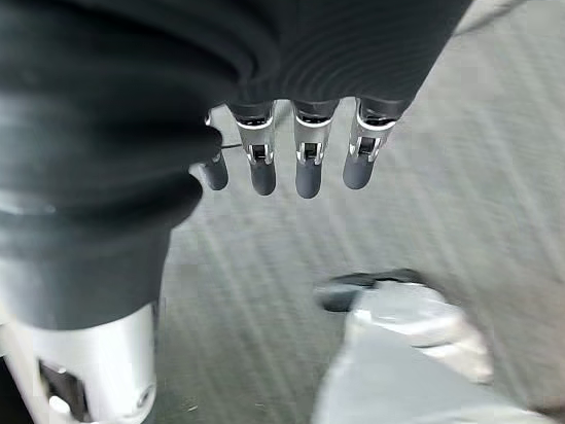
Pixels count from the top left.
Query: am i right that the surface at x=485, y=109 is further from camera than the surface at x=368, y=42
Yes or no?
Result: Yes
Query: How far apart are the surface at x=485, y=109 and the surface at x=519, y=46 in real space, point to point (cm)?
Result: 11.4
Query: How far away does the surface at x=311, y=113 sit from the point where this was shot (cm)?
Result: 14.0
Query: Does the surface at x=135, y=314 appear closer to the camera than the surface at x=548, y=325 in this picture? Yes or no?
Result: Yes
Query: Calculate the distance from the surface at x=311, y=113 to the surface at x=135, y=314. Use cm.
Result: 10.4
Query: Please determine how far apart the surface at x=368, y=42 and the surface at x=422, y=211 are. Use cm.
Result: 59.4
